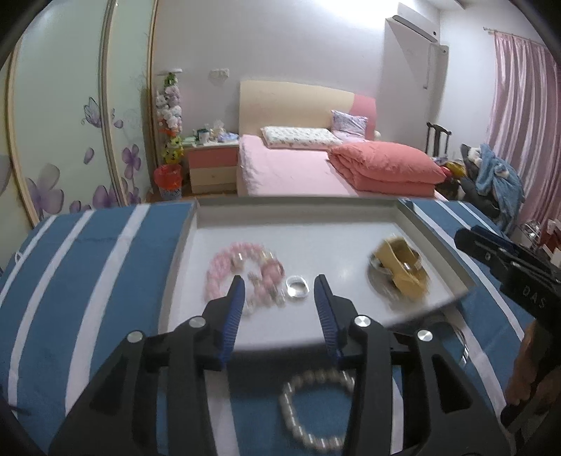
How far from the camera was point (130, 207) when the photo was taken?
1.015 feet

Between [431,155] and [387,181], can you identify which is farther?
[431,155]

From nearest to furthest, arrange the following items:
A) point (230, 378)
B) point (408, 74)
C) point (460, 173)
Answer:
1. point (230, 378)
2. point (460, 173)
3. point (408, 74)

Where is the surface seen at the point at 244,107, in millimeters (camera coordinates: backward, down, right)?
(-1749, -1125, -329)

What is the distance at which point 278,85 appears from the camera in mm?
1700

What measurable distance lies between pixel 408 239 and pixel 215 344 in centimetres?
31.4

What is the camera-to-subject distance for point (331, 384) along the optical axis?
0.13 metres

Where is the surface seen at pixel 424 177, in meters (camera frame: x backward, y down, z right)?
(-1.096, -0.319, 0.903)

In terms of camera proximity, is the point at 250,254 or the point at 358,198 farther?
the point at 358,198

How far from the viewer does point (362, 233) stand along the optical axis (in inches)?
11.49

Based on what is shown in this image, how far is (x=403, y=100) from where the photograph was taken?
199.6cm

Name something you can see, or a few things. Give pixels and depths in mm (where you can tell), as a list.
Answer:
- pink bed [298, 168]: 1325 mm
- pearl bracelet [316, 407]
- small silver ring [297, 287]
- bangle [400, 272]
- nightstand [210, 165]: 1740 mm
- white tray [196, 225]: 271 mm

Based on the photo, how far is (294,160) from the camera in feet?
4.71

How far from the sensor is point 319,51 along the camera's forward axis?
1.58 metres

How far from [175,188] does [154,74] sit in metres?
1.15

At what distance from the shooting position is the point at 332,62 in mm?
1664

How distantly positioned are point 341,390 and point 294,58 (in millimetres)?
2305

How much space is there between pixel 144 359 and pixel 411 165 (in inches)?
54.34
